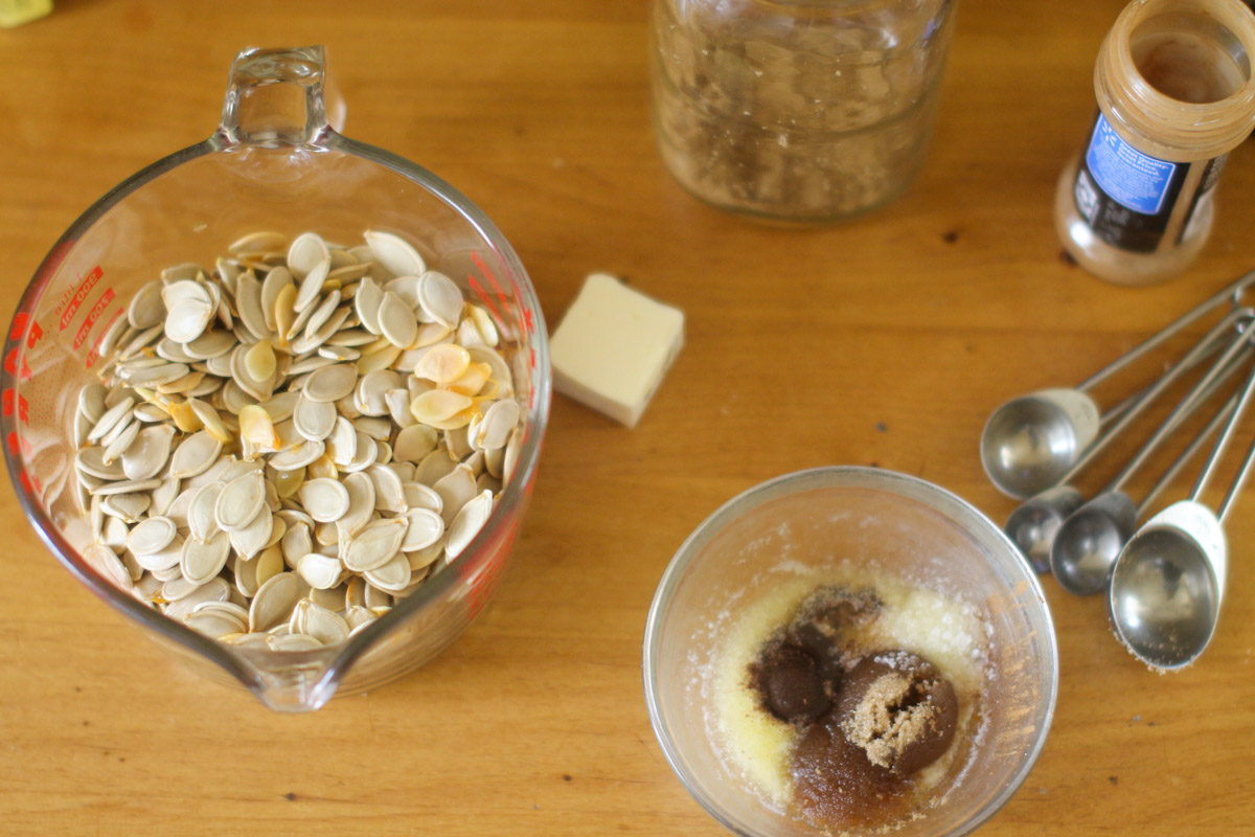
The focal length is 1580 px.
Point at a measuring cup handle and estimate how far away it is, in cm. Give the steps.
Pixel: (278, 99)
Edges: (222, 112), (333, 90)
Size in pixels = sqrt((333 - 222)**2 + (112 - 90)**2) = 113 px
Actual size ~ 3.3 cm
Depth = focal length * actual size / size in pixels = 1580 * 3.3 / 113 = 46.1 cm
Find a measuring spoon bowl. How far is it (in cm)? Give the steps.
Pixel: (1169, 586)
Edges: (1150, 666), (1190, 499)
Size in pixels = sqrt((1190 - 1150)**2 + (666 - 499)**2) = 172 px
Actual size ~ 5.3 cm
Depth = focal length * actual size / size in pixels = 1580 * 5.3 / 172 = 48.7 cm
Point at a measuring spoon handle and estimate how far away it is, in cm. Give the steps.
Pixel: (1188, 453)
Edges: (1137, 516), (1240, 393)
Size in pixels = sqrt((1240 - 1137)**2 + (516 - 393)**2) = 160 px
Actual size ~ 5.2 cm
Depth = focal length * actual size / size in pixels = 1580 * 5.2 / 160 = 51.4 cm
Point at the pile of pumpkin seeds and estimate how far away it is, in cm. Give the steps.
Pixel: (293, 436)
Edges: (89, 549), (496, 327)
Size in pixels = sqrt((496 - 89)**2 + (549 - 327)**2) = 464 px
Actual size ~ 14.0 cm
Depth = focal length * actual size / size in pixels = 1580 * 14.0 / 464 = 47.7 cm
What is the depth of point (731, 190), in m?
0.538
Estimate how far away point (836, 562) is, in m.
0.506
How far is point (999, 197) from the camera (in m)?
0.551
